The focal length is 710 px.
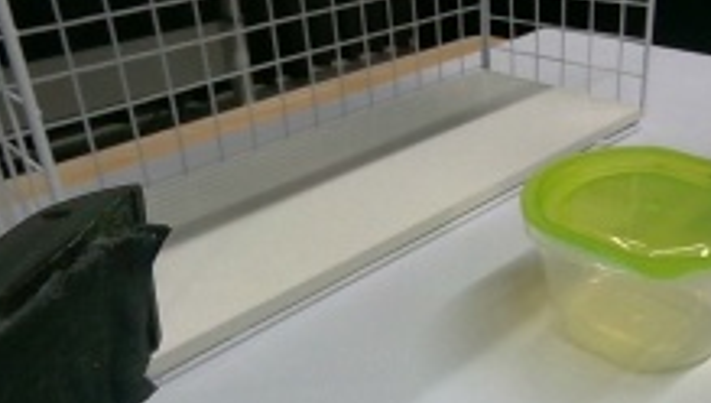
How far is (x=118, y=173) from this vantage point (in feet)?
1.508

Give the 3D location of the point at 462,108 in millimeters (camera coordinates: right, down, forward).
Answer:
(81, -69, 522)

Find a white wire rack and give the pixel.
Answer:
(228,11)

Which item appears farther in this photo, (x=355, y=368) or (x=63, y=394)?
(x=355, y=368)

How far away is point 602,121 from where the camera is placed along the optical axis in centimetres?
48.1

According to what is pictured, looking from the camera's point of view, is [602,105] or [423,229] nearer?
[423,229]

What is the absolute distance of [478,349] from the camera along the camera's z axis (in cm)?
30.2

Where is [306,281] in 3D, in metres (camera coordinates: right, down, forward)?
(-0.022, 0.038, 0.339)

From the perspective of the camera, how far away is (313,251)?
362 millimetres

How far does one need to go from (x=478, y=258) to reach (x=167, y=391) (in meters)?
0.164

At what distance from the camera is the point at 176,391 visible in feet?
0.979

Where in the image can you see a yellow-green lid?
(657, 248)

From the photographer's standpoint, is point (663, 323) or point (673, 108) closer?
point (663, 323)

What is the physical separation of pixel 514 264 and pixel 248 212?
0.493ft

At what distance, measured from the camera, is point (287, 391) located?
292 mm

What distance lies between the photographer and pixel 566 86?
0.578 meters

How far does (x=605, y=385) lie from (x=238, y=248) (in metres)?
0.192

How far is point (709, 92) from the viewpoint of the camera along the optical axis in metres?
0.554

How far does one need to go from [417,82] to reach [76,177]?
26.8cm
